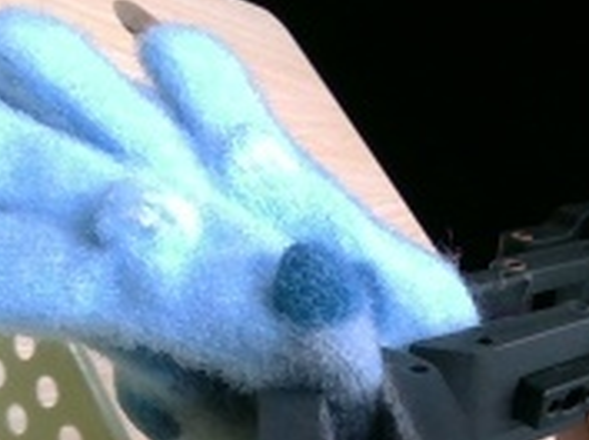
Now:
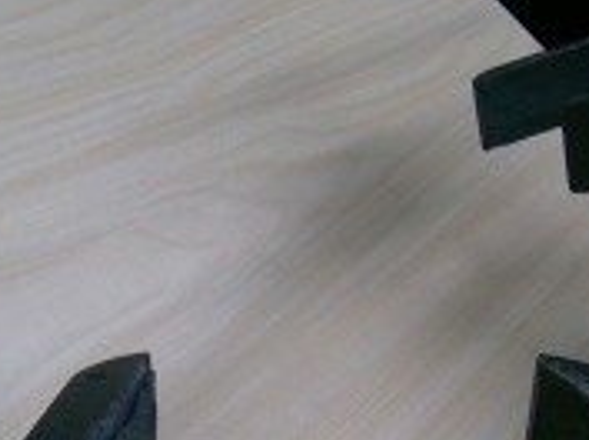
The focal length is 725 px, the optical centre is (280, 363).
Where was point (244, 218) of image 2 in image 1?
hidden
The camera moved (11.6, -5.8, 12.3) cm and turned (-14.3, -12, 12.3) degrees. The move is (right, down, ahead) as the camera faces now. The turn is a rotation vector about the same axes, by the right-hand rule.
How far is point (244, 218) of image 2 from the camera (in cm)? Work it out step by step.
Same point in image 1: hidden, so can't triangulate
Estimated depth ≈ 27.8 cm
